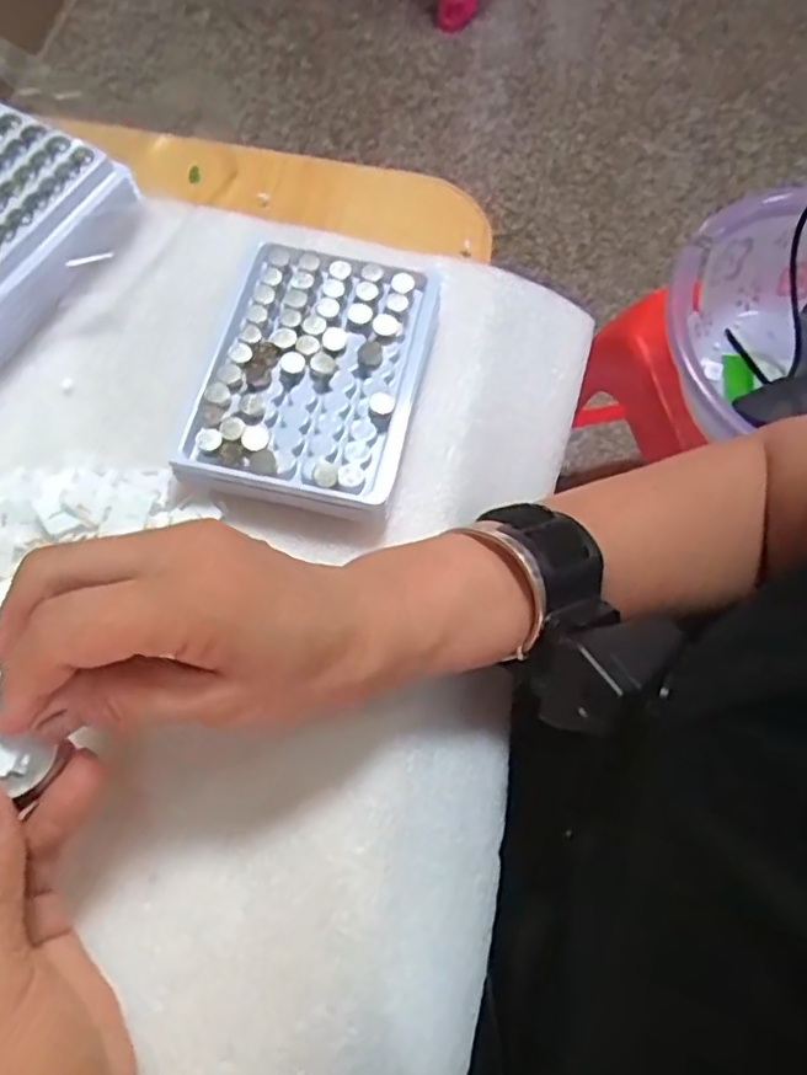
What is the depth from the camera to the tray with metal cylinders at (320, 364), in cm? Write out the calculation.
Edge pixels: (338, 255), (272, 503)
Actual size across the line of sight ≈ 11.9 cm
Apparent size = √((338 - 272)² + (503 - 255)²) = 257 px
Focal length ≈ 700 px
Distance = focal length · actual size / apparent size = 700 · 11.9 / 257 = 32.4 cm
